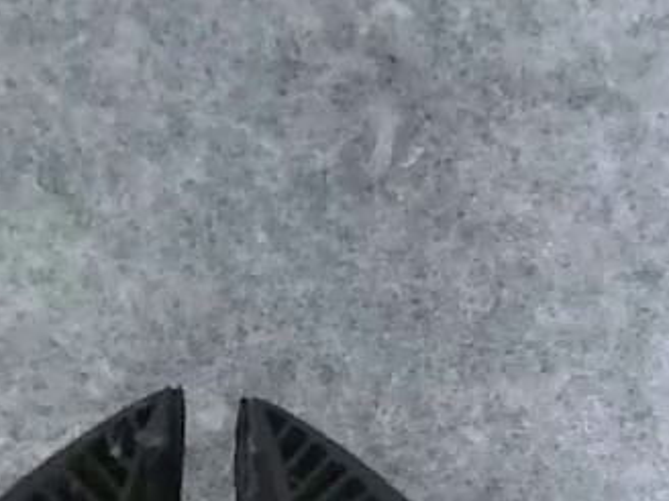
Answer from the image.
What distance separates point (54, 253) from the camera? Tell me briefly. The distance between the lens and point (54, 253) is 7.6 inches.
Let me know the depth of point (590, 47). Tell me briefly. From where the picture was taken, point (590, 47) is about 8.7 inches away.
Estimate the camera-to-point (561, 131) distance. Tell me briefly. The camera sees point (561, 131) at a depth of 8.5 inches.
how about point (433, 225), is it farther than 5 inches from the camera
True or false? True
